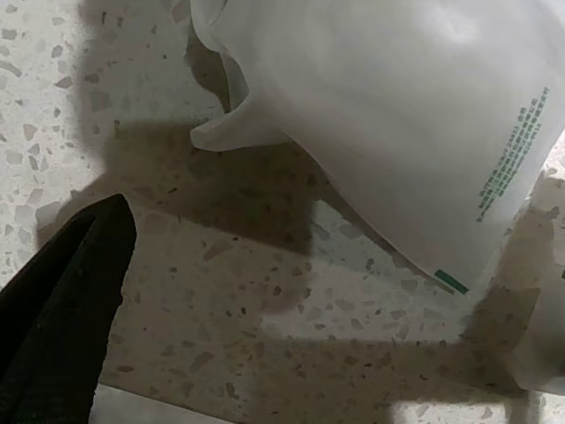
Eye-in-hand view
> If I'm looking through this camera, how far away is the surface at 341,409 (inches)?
6.3 inches
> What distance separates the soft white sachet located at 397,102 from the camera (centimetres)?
11.5 centimetres
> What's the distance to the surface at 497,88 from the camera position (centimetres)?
11.7 centimetres
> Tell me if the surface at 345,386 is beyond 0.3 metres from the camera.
no
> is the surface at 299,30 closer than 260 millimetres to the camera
yes
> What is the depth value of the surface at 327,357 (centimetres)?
15.7 centimetres
